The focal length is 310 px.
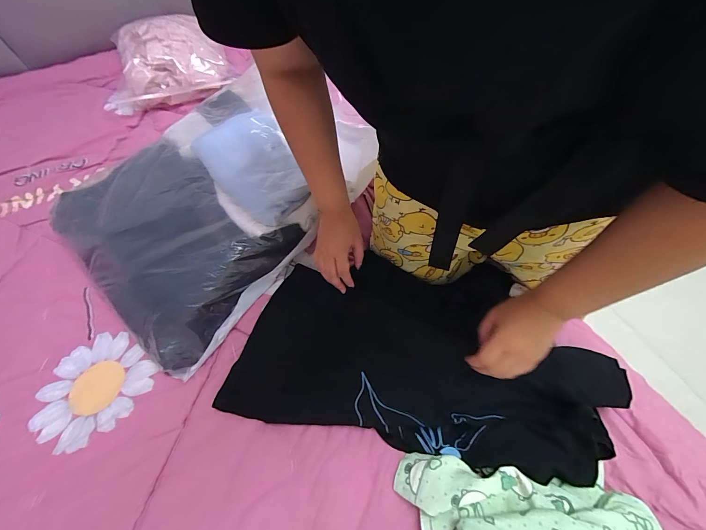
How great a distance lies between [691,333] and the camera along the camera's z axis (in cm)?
129.2

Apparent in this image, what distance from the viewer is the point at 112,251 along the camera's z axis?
532 mm

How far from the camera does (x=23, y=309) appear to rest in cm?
58.4

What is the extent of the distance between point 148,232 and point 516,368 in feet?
1.952

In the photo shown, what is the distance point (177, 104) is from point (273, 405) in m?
0.810

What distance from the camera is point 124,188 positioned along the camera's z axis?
1.927 feet

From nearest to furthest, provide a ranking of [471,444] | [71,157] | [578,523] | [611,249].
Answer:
[611,249] < [578,523] < [471,444] < [71,157]

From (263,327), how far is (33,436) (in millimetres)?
368

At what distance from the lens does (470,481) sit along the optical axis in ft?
1.331

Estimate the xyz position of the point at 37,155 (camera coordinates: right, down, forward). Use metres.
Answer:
(-0.752, -0.260, 0.739)

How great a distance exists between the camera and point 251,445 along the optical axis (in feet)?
1.532

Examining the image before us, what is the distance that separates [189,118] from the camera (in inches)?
26.46

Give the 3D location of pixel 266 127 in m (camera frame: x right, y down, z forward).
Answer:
(-0.161, -0.255, 0.575)

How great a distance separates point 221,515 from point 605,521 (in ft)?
1.597

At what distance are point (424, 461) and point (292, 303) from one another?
32.1 centimetres

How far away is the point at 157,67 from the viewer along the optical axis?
30.48 inches

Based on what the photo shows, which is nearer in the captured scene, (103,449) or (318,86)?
(318,86)

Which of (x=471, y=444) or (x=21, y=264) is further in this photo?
(x=21, y=264)

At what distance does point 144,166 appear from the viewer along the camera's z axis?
612 mm

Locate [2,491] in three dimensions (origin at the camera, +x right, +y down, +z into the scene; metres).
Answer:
(-0.497, 0.320, 0.446)

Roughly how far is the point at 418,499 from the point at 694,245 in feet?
1.341

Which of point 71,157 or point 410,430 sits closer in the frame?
point 410,430

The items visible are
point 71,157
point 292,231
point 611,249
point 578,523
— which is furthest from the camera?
point 71,157
